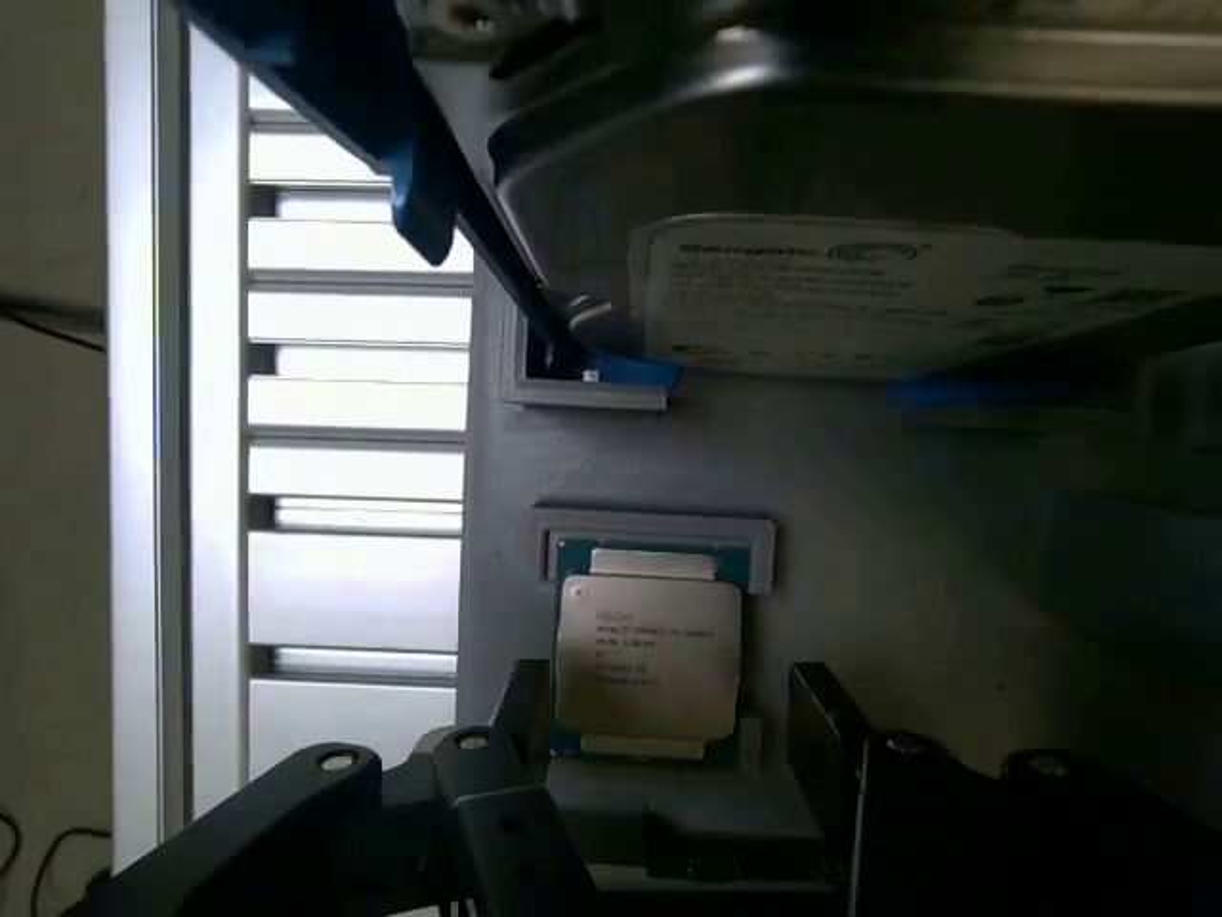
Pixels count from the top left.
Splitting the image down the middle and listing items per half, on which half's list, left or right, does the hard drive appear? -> Right
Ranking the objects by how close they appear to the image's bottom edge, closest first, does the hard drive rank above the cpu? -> No
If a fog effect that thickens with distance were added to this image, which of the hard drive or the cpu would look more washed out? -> The cpu
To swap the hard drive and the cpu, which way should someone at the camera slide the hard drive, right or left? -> Left
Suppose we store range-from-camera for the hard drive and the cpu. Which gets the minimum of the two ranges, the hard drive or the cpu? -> The hard drive
